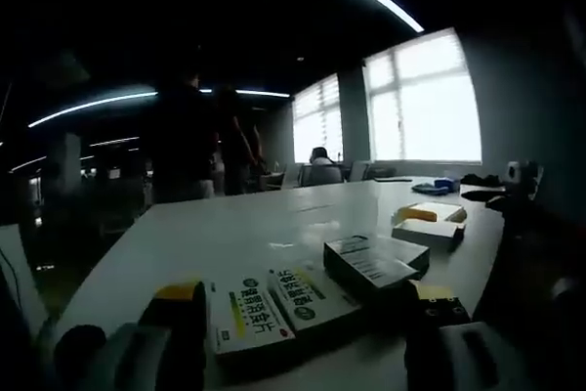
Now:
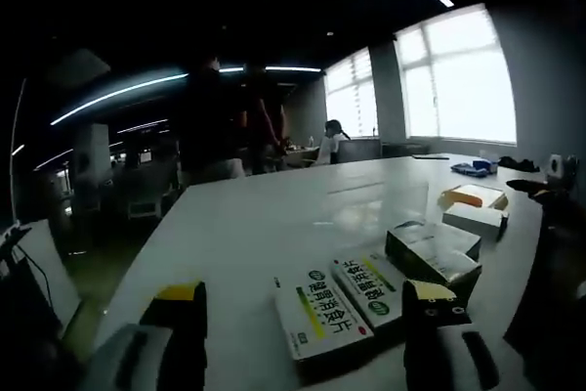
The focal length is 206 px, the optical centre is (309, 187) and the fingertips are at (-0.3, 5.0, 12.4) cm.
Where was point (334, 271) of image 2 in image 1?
[269, 279]
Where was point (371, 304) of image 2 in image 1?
[297, 309]
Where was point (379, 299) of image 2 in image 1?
[306, 305]
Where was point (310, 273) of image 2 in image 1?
[245, 280]
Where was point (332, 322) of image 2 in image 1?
[256, 324]
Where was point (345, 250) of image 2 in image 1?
[289, 262]
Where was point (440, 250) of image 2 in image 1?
[378, 260]
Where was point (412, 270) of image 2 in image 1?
[344, 278]
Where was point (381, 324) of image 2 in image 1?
[304, 327]
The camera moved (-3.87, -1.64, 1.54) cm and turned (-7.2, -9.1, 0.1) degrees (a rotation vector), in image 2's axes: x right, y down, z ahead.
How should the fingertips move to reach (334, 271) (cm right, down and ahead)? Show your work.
Match in image 1: (269, 279)
Lens distortion: too large to triangulate
Depth by eye ≈ 21.4 cm
Right of the camera ≈ 2.7 cm
Down from the camera ≈ 9.3 cm
Offset = (right, down, depth) - fingertips = (2.7, 9.3, 21.4) - (-0.3, 5.0, 12.4) = (3.0, 4.3, 9.0) cm
Would the fingertips close on that exact spot? no
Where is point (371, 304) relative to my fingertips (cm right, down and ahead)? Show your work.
Match in image 1: (297, 309)
Lens distortion: too large to triangulate
Depth by eye ≈ 15.4 cm
Right of the camera ≈ 5.4 cm
Down from the camera ≈ 10.3 cm
Offset = (right, down, depth) - fingertips = (5.4, 10.3, 15.4) - (-0.3, 5.0, 12.4) = (5.7, 5.3, 3.0) cm
Would the fingertips close on that exact spot? no
